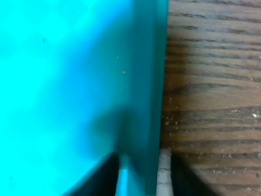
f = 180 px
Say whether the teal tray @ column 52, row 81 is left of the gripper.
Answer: Yes
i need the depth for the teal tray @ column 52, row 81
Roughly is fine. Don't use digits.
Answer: Ninety millimetres
